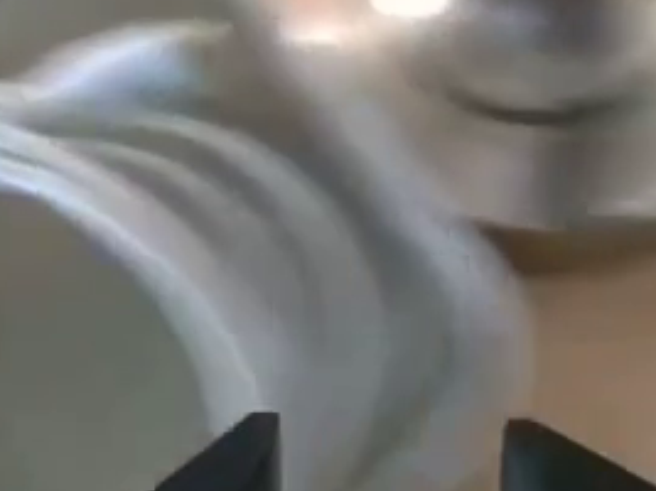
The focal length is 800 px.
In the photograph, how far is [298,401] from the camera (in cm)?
17.9

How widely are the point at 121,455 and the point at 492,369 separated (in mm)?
104

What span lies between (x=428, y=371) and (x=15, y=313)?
0.12 meters

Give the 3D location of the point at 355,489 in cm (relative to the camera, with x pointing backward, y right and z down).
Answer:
(-19.2, 0.7, 6.0)

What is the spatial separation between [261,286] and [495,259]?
6.8 centimetres

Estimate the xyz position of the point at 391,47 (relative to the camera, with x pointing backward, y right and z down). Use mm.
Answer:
(-224, 17, -54)

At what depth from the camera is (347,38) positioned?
0.23 metres

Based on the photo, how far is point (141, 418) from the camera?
0.22 m

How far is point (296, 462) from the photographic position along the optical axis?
178mm

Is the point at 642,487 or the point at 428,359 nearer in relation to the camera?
the point at 642,487

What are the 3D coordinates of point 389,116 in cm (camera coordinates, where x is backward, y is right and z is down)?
(-21.5, 1.6, -3.4)

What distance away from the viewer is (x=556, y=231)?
19.8 cm

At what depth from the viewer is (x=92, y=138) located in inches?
7.23

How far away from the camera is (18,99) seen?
183 mm

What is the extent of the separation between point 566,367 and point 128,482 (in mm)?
121

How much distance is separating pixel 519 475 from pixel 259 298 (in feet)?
0.31

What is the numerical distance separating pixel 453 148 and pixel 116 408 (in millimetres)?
117

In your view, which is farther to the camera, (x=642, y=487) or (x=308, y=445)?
(x=308, y=445)

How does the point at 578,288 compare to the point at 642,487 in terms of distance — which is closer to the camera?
the point at 642,487

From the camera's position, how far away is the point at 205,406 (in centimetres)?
21.3

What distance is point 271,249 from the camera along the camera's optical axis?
0.19m
